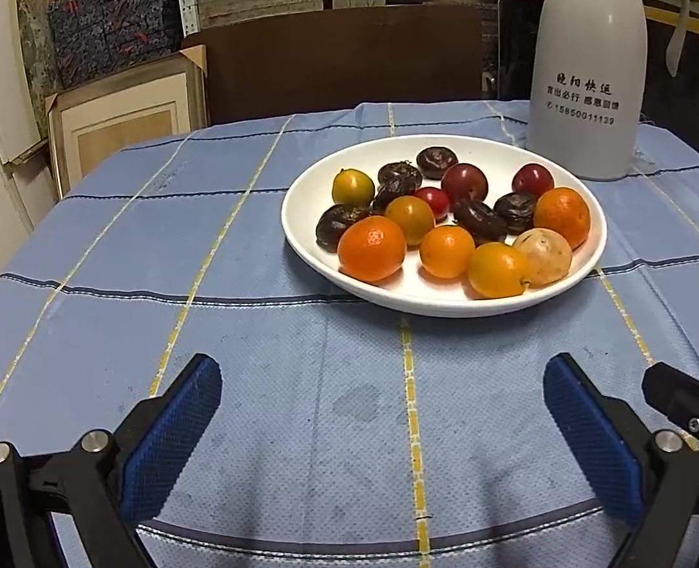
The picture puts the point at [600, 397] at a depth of 0.082 m.
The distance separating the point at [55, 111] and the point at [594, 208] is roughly 1.524 m.
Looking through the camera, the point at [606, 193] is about 0.350 m away.
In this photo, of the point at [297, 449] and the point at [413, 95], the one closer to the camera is the point at [297, 449].
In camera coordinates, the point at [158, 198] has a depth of 0.422 m.
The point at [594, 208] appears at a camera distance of 0.273 m.
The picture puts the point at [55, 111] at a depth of 1.001 m.
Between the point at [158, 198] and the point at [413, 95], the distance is 0.886 m.
